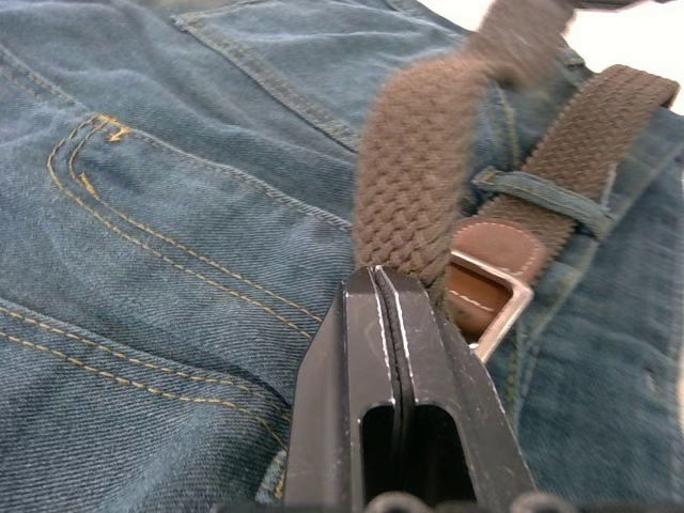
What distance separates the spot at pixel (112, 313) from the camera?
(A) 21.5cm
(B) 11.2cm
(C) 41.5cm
B
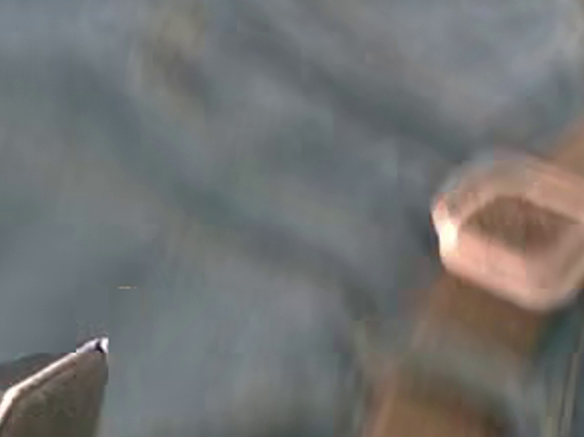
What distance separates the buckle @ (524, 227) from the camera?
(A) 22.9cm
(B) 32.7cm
A
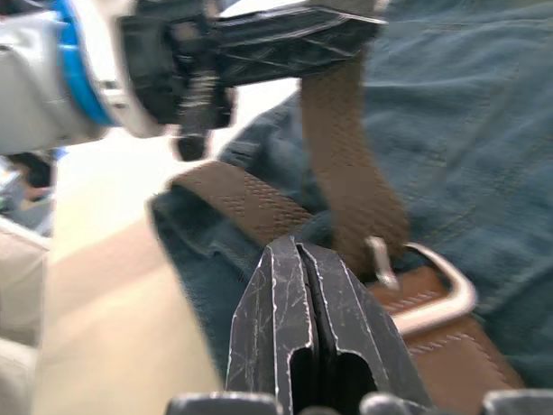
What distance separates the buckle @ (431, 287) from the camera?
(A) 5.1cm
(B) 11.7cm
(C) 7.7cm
B
